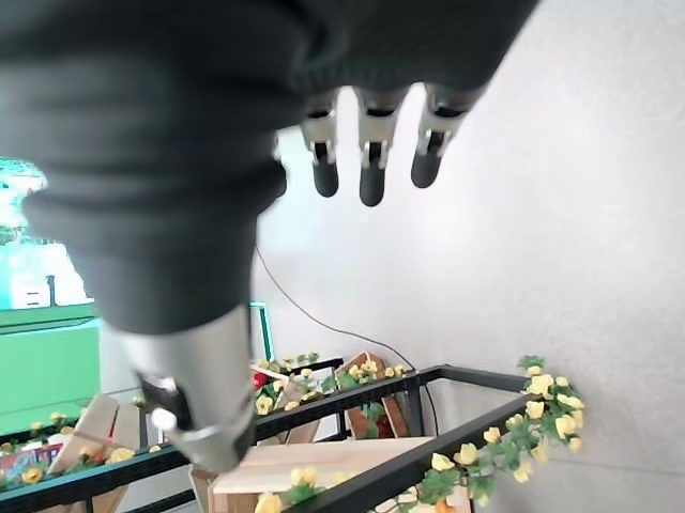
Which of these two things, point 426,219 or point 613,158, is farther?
point 426,219

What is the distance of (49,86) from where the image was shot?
0.048 metres

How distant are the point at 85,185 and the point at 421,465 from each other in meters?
0.508

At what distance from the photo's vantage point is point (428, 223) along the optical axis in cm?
105.2

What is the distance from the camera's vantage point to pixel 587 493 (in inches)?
27.27

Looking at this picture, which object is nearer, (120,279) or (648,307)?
(120,279)

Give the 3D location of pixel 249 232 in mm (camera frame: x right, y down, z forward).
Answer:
(-17, -9, 74)

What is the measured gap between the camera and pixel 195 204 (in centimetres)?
6.2

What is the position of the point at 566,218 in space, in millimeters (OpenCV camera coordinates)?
(510, -115, 722)

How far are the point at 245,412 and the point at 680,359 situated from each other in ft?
2.599

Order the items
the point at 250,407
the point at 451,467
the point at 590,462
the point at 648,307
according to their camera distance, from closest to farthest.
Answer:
the point at 250,407 < the point at 451,467 < the point at 648,307 < the point at 590,462

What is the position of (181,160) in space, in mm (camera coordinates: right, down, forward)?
(-24, -19, 57)

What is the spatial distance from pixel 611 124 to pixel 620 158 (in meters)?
0.070

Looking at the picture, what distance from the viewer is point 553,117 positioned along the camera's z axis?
0.738m

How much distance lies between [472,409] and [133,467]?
0.811 meters

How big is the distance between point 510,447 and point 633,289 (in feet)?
1.298

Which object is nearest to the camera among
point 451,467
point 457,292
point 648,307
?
point 451,467

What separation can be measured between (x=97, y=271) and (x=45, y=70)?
0.036 metres

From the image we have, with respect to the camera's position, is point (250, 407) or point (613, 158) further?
point (613, 158)

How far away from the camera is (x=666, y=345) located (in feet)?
1.932

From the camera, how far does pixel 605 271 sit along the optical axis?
0.666 m

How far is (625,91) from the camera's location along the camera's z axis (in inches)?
24.74

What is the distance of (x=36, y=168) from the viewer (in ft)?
0.192
